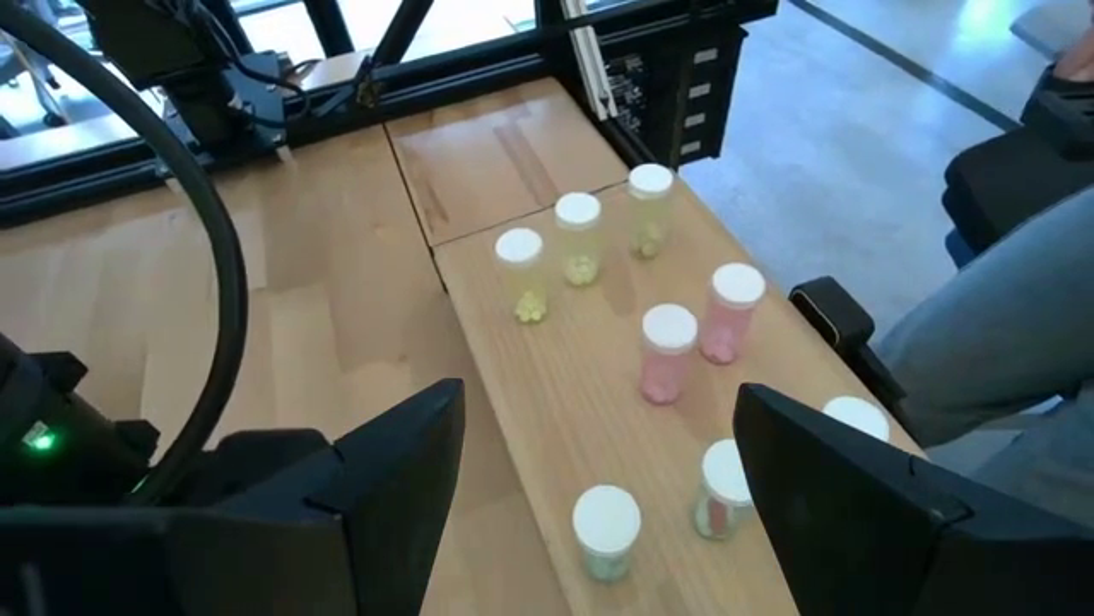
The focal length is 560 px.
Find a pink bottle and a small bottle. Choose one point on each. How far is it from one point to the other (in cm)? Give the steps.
Pink bottle: pixel (739, 284), depth ≈ 28.2 cm
Small bottle: pixel (670, 325), depth ≈ 27.0 cm
Offset in the image plane ≈ 4.3 cm
Depth offset = 28.2 − 27.0 = 1.2 cm
Straight-line distance = √(offset in the image plane² + depth offset²) = √(4.3² + 1.2²) = 4.5 cm
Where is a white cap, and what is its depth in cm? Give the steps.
Location: (605, 510)
Edge pixels: (606, 485), (606, 556)
Apparent span = 556 − 485 = 71 px
Real span ≈ 2.7 cm
Depth = focal length × real span / apparent span = 560 × 2.7 / 71 = 21.3 cm
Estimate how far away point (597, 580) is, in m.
0.259
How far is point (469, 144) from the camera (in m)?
0.563
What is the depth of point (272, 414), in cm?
38.2
